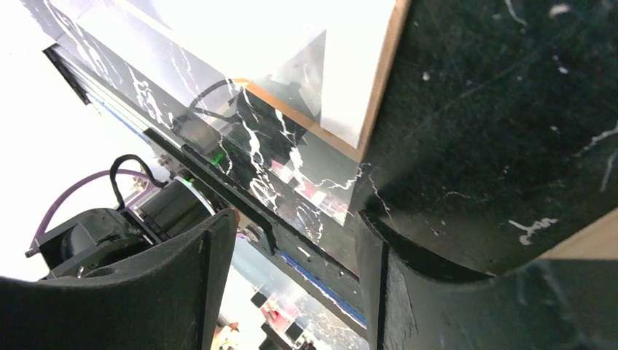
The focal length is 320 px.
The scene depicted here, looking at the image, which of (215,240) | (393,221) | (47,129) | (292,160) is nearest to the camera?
(215,240)

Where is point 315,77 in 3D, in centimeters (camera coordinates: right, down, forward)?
(0.2, -3.2, 10.1)

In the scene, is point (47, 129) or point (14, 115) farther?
point (47, 129)

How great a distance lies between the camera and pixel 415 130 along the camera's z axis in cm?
9.4

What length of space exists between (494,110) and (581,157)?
2.0 cm

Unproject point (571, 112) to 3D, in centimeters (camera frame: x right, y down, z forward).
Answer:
(5.3, -1.3, 6.4)

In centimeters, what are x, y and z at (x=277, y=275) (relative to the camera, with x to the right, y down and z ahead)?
(-4.2, 12.7, 41.5)

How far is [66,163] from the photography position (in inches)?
20.67

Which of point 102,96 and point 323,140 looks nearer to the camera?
point 323,140

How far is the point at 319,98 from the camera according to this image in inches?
4.21

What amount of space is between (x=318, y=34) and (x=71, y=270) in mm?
262

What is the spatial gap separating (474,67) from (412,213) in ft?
0.215

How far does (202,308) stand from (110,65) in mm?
267

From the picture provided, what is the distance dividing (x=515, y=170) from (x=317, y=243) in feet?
0.522

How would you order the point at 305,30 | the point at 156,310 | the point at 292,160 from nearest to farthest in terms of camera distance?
the point at 156,310 < the point at 305,30 < the point at 292,160

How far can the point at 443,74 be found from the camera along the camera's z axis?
7.6 centimetres

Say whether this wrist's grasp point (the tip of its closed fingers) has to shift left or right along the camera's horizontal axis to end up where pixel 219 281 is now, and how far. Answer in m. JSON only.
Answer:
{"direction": "left", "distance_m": 0.027}

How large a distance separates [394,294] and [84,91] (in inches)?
22.53

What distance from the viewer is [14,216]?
501mm

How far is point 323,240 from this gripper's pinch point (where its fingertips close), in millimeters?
71

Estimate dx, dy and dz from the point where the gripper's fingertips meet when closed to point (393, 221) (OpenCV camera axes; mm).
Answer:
(44, 1, -12)

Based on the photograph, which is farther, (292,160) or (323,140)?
(292,160)

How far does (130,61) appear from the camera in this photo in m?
0.232

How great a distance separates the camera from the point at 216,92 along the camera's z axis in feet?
0.550

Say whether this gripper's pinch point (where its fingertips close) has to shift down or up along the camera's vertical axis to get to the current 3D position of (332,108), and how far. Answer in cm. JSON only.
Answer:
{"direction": "up", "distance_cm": 4.1}

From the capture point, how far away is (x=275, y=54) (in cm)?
10.8

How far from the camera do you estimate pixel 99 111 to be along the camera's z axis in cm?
51.4
